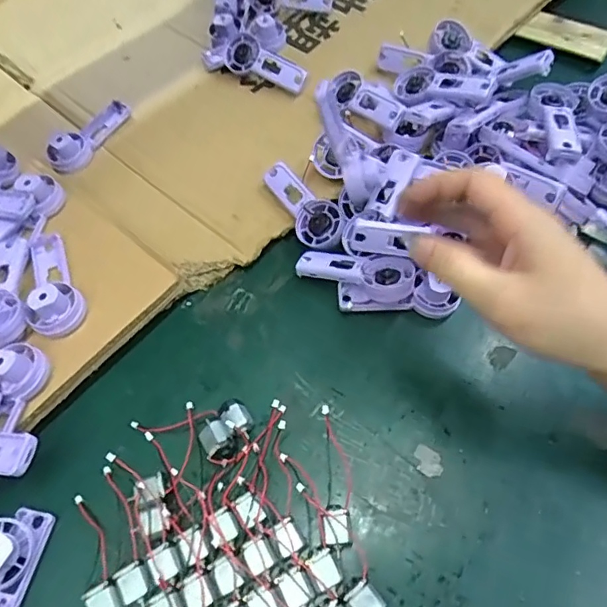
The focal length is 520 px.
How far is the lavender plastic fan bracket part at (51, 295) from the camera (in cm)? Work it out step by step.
Edges: (56, 233), (56, 338)
Actual span ≈ 7.8 cm
Span in the image = 338 − 233 = 105 px
Distance from the camera = focal length × actual span ÷ span in the image = 520 × 7.8 ÷ 105 = 38.6 cm
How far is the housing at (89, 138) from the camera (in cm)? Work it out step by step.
Edges: (48, 162), (131, 112)
Actual span ≈ 9.3 cm
Span in the image = √((131 − 48)² + (162 − 112)²) = 97 px
Distance from the camera = focal length × actual span ÷ span in the image = 520 × 9.3 ÷ 97 = 49.9 cm
